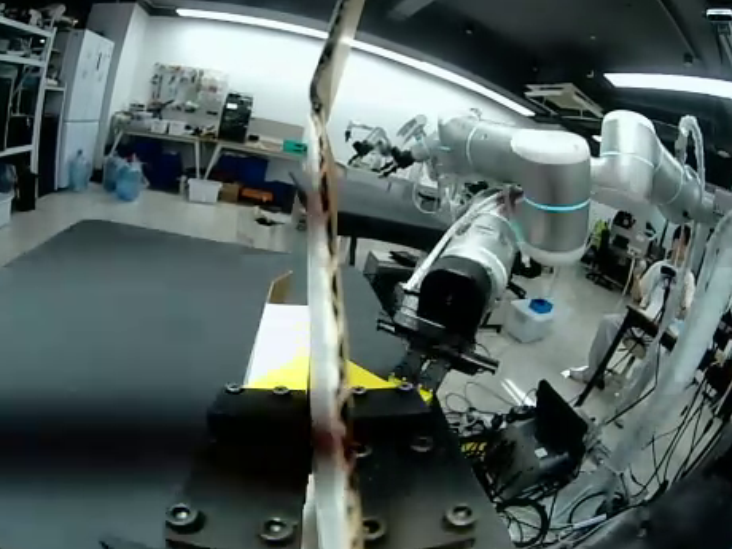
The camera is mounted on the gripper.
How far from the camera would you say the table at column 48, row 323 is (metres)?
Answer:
approx. 0.274 metres
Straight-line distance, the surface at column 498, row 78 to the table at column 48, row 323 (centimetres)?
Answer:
approx. 594.2 centimetres
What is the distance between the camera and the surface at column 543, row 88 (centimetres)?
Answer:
approx. 371.0 centimetres
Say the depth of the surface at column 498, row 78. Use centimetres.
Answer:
approx. 452.9 centimetres
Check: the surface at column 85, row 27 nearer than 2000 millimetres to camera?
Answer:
no
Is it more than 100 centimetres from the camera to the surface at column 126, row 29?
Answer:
yes
